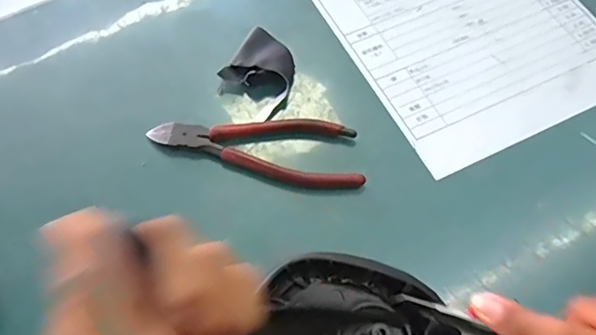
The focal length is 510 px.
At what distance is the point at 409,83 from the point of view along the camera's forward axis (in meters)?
0.418

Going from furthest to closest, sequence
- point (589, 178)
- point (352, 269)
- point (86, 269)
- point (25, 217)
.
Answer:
point (589, 178)
point (25, 217)
point (352, 269)
point (86, 269)

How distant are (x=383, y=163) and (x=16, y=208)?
0.268 m

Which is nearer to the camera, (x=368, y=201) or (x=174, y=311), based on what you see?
(x=174, y=311)

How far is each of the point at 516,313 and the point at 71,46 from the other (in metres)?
0.388

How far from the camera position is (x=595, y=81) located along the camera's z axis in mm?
436

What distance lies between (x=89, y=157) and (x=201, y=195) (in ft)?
0.299

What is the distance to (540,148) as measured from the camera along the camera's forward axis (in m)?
0.391

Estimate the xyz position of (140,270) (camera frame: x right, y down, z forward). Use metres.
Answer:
(-0.054, 0.035, 0.172)

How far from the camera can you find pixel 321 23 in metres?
0.445

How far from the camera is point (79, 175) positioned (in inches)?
14.75

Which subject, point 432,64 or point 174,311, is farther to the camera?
point 432,64

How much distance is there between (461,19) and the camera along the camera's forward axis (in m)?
0.453

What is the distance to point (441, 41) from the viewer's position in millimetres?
440

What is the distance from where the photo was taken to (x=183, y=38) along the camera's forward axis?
1.433 ft

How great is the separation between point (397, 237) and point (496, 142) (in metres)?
0.109

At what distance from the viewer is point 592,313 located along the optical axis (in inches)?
10.28

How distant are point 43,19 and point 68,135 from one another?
12.9cm

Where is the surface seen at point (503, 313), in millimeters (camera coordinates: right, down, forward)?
(99, 71, 254)

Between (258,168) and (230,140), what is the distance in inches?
1.26

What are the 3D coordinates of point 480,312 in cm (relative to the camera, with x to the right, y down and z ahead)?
(9.1, 7.3, 26.3)

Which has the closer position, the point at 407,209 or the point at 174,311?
the point at 174,311

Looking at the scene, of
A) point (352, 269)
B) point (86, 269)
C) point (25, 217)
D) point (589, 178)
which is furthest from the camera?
point (589, 178)
